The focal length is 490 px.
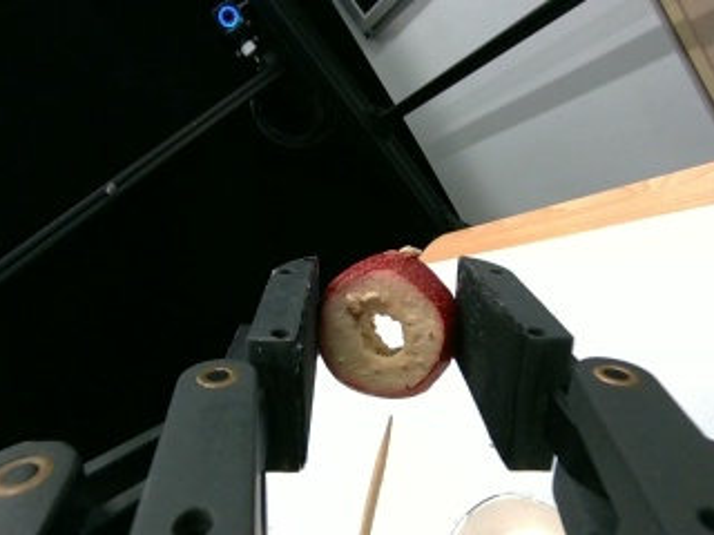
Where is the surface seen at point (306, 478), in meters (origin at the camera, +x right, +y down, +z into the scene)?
(-0.041, 0.172, 0.393)

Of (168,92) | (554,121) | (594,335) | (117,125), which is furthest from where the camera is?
(554,121)

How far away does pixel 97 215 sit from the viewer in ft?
3.775

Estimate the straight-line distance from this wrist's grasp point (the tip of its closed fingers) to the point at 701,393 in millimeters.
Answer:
202

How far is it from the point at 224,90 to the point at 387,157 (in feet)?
1.730

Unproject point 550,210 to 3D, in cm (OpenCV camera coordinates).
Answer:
(21.0, -6.2, 53.2)

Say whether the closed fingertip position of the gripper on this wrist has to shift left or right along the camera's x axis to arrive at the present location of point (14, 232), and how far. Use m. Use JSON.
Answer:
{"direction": "left", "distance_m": 0.775}

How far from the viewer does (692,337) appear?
0.259m

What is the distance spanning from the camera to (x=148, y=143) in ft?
4.119

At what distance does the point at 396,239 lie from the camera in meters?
1.694

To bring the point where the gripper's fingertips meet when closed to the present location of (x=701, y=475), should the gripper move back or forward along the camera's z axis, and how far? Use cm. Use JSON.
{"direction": "back", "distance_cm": 6.2}

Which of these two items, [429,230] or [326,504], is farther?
[429,230]

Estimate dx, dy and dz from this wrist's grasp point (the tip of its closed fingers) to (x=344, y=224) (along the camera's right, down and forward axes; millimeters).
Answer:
(-47, -150, 1472)

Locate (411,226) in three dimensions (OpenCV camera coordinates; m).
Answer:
(0.186, -0.141, 1.664)

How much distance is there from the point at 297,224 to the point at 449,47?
73.8cm

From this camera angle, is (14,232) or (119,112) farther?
(119,112)

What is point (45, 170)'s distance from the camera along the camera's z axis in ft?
3.654

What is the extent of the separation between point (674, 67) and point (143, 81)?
139.5cm

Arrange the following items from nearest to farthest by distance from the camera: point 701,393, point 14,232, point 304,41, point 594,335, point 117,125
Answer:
point 701,393
point 594,335
point 14,232
point 117,125
point 304,41

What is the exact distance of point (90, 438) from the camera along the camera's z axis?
3.638 ft

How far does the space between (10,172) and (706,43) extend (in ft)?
5.543

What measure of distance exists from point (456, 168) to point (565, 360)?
5.956 ft

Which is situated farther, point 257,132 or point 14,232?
point 257,132

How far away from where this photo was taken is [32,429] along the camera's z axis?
1048 millimetres

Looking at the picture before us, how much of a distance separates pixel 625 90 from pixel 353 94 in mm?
773

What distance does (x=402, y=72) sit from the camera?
5.496ft

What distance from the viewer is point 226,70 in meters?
1.418
